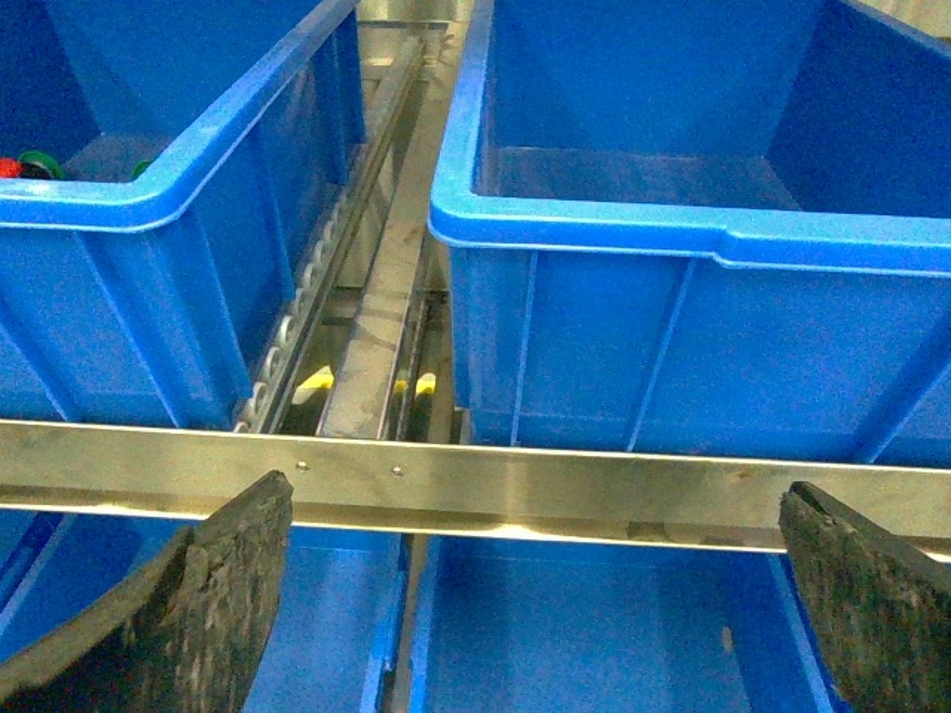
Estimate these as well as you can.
1. What's the fingertip-to-target distance if the target is the blue bin at (659, 233)?
approx. 156 mm
